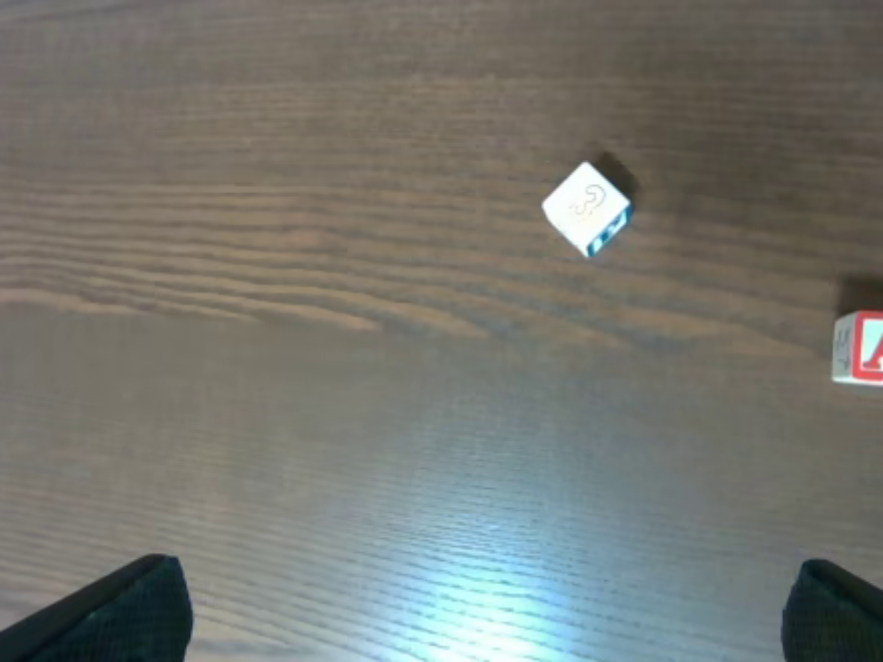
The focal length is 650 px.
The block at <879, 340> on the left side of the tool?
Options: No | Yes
No
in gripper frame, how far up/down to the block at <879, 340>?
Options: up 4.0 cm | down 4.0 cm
down 4.0 cm
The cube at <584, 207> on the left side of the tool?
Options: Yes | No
No
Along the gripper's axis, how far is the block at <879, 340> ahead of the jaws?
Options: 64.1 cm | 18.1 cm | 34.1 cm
18.1 cm
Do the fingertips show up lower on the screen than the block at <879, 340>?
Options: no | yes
yes
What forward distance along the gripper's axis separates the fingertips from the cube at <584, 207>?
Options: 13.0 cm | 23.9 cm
23.9 cm
